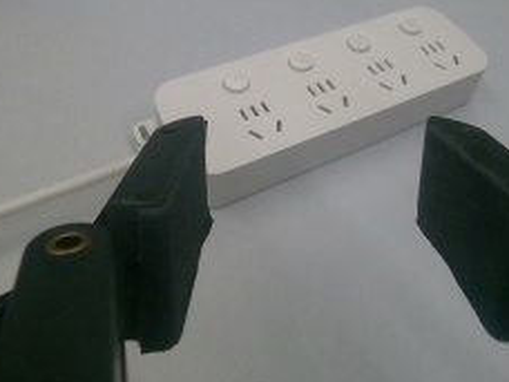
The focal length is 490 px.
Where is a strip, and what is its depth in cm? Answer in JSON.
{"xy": [324, 106], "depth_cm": 26.3}
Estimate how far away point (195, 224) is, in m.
0.087
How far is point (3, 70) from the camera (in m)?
0.300
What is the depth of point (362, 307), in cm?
22.7
